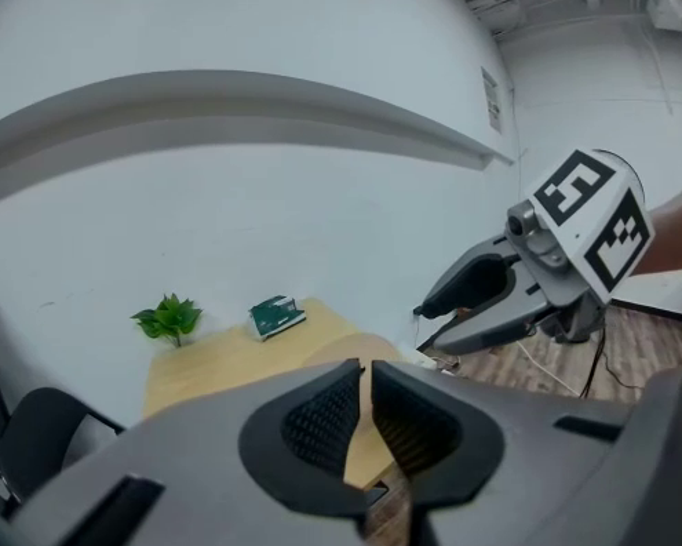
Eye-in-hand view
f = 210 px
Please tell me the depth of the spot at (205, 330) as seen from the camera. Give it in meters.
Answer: Estimated at 0.652 meters.
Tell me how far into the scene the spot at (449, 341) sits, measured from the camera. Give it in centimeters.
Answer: Maybe 14.9 centimeters.
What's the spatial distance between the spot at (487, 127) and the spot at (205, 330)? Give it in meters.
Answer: About 2.168 meters, straight-line.
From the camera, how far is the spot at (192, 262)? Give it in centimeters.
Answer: It's about 59.5 centimeters away.
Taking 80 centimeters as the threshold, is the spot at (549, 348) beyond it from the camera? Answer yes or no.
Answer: yes
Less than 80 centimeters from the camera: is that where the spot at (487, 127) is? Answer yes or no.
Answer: no
